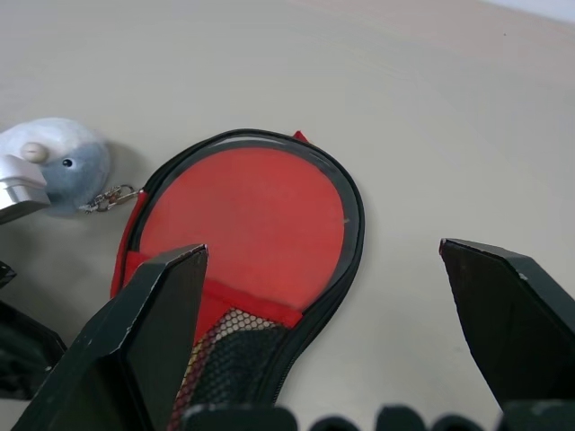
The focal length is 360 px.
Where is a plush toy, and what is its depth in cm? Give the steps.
Location: (70, 154)
Endpoints: (29, 122), (96, 195)
Span in pixels = sqrt((96 - 29)^2 + (195 - 122)^2) = 99 px
Actual span: about 7.6 cm
Distance = focal length * actual span / span in pixels = 360 * 7.6 / 99 = 27.6 cm
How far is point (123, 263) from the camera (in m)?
0.250
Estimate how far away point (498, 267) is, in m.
0.076
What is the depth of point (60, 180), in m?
0.261
